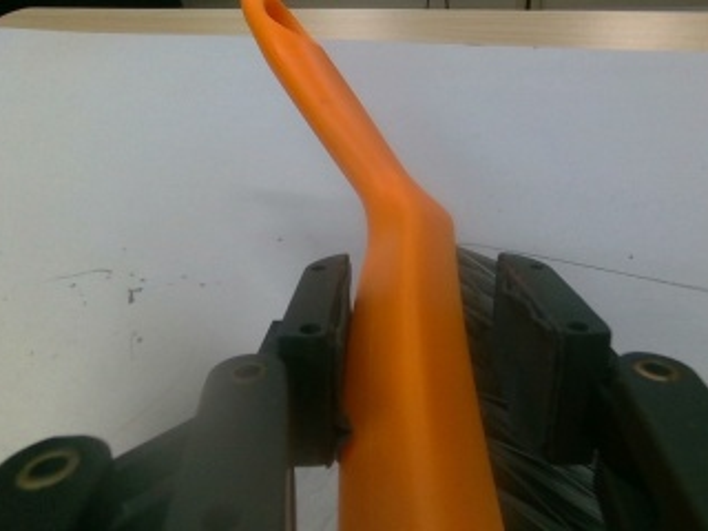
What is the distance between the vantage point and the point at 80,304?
0.20m

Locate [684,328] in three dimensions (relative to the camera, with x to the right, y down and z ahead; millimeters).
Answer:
(106, 20, 147)

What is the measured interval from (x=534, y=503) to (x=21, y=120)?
14.57 inches

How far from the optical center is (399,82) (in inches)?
10.86

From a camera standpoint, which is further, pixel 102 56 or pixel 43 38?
pixel 43 38

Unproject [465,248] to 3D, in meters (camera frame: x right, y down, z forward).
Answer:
(0.044, -0.006, 0.185)

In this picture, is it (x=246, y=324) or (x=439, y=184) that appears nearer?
(x=246, y=324)

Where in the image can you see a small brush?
[412, 366]

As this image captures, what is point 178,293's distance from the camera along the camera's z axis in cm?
19.5

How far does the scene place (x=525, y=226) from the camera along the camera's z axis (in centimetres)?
18.7

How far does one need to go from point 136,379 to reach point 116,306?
39mm

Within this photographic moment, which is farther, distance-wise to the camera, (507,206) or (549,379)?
(507,206)

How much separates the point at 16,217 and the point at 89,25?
330 mm

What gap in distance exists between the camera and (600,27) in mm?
317

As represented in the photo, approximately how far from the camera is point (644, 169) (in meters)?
0.20

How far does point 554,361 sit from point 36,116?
1.192ft

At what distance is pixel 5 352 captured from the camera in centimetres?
19.0

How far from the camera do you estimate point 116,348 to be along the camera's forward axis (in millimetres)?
182
